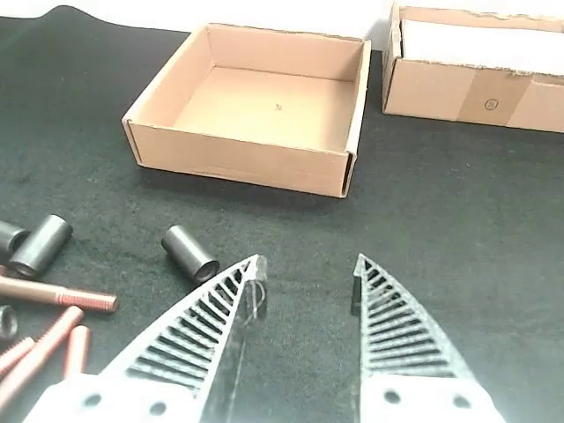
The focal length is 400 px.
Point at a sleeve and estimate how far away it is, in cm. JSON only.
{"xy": [189, 254], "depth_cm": 22.6}
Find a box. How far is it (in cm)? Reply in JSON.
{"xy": [242, 162], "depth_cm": 26.7}
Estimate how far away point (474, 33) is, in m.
0.368
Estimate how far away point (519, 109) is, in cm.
32.6
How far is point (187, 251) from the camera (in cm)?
22.7
